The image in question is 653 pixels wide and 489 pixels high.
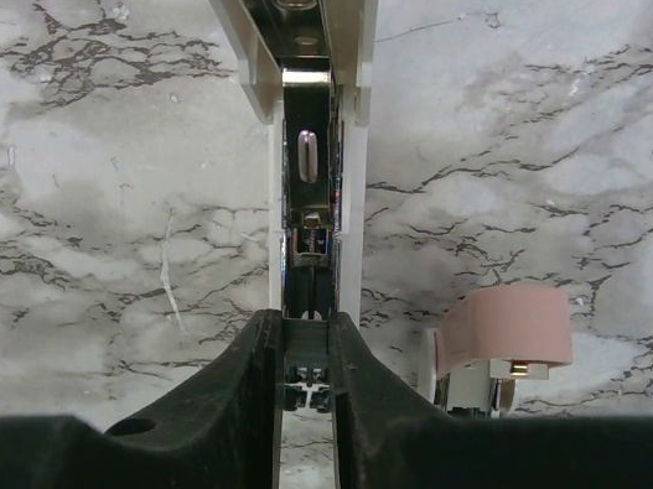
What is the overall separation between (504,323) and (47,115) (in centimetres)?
15.3

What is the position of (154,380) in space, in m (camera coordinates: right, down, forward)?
(-0.062, 0.049, 0.193)

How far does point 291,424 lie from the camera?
19.4 cm

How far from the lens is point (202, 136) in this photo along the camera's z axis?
172 mm

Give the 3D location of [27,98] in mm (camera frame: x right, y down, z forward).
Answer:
(-96, -47, 172)

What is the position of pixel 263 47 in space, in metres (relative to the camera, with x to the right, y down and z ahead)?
(-0.013, -0.040, 0.110)

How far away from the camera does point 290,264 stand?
5.84 inches

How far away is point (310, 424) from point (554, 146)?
12.5cm

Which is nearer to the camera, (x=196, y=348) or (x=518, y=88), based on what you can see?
(x=518, y=88)

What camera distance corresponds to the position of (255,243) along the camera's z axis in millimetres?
179

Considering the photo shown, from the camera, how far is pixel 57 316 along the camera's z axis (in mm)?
189

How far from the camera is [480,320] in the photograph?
4.56 inches

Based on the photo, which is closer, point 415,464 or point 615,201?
point 415,464

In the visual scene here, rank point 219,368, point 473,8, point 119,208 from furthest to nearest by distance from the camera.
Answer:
1. point 119,208
2. point 473,8
3. point 219,368

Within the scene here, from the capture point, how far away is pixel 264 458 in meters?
0.101

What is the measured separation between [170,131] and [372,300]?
86 millimetres

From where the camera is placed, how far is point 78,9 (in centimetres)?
16.5

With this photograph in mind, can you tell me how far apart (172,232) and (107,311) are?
0.039 m

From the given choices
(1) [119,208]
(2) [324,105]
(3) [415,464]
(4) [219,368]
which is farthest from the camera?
(1) [119,208]

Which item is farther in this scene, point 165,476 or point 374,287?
point 374,287

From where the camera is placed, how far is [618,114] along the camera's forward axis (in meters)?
0.163

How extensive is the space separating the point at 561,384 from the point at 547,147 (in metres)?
0.081

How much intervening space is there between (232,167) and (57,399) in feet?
0.362
